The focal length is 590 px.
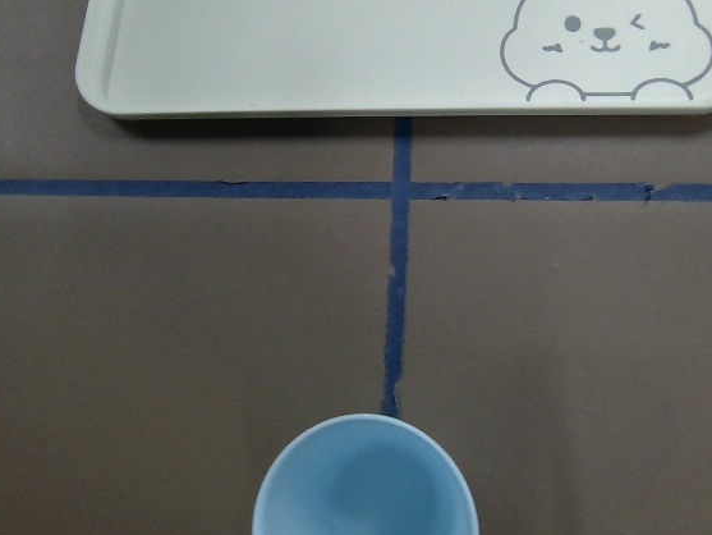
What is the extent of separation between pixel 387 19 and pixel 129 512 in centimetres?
29.9

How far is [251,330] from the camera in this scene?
0.311m

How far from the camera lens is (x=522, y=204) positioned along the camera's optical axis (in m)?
0.305

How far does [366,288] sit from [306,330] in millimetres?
38

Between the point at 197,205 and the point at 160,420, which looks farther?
the point at 197,205

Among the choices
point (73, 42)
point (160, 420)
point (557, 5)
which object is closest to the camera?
point (160, 420)

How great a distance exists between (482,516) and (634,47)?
0.256 m

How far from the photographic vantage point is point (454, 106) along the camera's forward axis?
1.030 feet

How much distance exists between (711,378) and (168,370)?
10.53 inches

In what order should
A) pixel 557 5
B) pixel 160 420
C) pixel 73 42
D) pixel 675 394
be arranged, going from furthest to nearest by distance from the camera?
pixel 73 42, pixel 557 5, pixel 160 420, pixel 675 394

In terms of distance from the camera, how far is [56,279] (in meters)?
0.335

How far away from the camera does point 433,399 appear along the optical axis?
28.8 centimetres

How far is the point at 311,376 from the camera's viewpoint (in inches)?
11.82

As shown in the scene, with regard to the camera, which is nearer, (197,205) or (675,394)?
(675,394)

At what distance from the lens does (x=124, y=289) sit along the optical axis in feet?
1.073

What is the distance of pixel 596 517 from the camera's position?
0.869 feet

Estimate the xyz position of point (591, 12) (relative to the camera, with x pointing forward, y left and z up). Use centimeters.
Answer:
(32.5, -13.1, 14.3)

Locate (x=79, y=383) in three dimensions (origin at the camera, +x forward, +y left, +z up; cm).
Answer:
(31.8, 14.6, -6.1)

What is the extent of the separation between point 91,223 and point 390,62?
0.193 metres

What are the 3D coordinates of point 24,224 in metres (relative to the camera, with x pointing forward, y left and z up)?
(0.346, 0.190, 0.025)

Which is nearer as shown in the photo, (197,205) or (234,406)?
(234,406)

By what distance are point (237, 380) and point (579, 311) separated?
0.176 meters

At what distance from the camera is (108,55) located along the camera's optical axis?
14.33 inches
